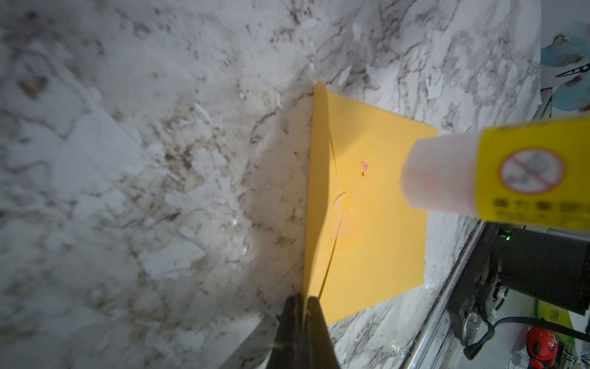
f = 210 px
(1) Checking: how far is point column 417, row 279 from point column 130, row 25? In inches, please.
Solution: ~7.7 in
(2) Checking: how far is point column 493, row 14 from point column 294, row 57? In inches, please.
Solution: ~8.6 in
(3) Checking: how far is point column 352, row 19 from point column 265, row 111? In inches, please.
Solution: ~2.5 in
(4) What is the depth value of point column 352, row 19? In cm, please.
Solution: ~9.7 cm
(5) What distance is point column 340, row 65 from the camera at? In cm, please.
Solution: ~9.6 cm
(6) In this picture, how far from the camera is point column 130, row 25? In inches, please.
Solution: ~2.2 in
